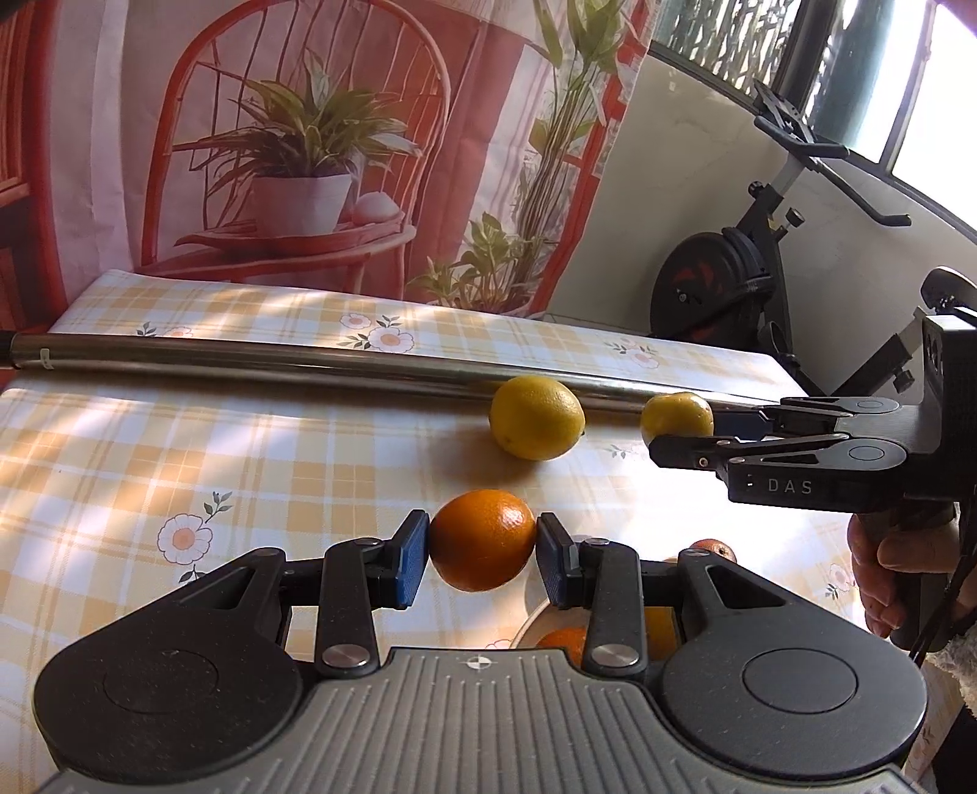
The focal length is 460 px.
- If a point cloud filter discards everything beyond a cutoff distance, which of the round orange fruit at 483,535 or the larger lemon at 534,415 could survive while the other is cut?
- the round orange fruit
- Answer true or false: the smaller lemon at 683,411 is to the left of the larger lemon at 534,415.
- false
- Suppose a half-photo thumbnail must exclude the smaller lemon at 683,411. Which half, left or right, should it show?
- left
- Pulled directly away from the camera, would the smaller lemon at 683,411 lead the way ahead of the round orange fruit at 483,535?
- yes
